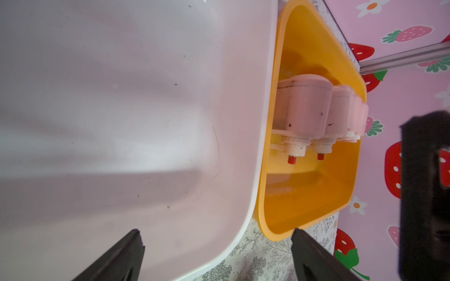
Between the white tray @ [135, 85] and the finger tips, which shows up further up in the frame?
the white tray @ [135, 85]

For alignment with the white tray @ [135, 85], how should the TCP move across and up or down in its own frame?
7.4 cm left and 7.0 cm up

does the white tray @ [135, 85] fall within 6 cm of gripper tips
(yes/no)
no

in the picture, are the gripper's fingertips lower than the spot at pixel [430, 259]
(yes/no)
no

